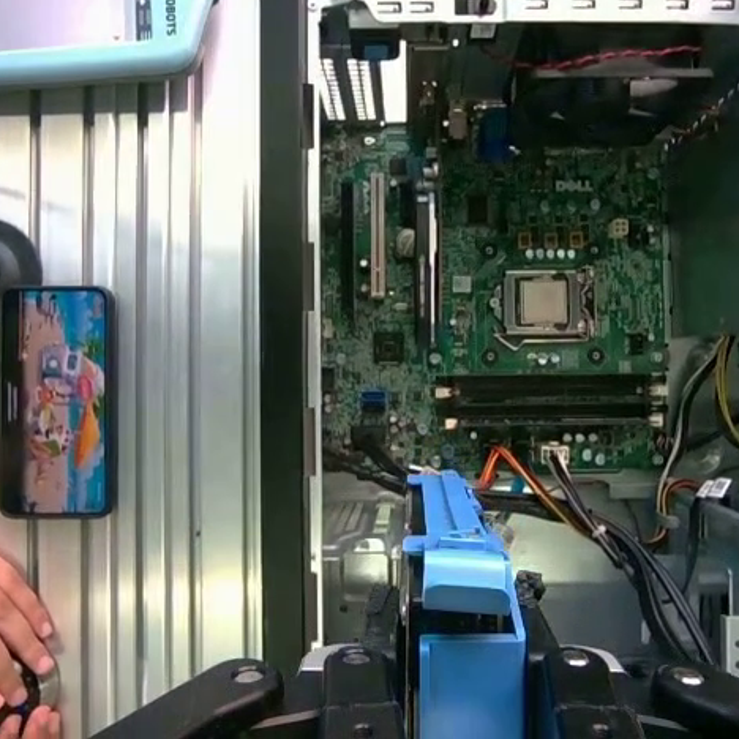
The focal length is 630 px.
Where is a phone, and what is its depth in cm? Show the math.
Location: (59, 349)
Edges: (57, 288), (57, 515)
Apparent size = 515 − 288 = 227 px
Real size ≈ 16.2 cm
Distance from the camera = focal length × real size / apparent size = 630 × 16.2 / 227 = 45.0 cm
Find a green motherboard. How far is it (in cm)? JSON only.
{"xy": [495, 291], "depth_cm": 43.9}
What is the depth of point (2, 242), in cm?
44.9
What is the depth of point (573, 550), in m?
0.46
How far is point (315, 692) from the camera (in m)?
0.11
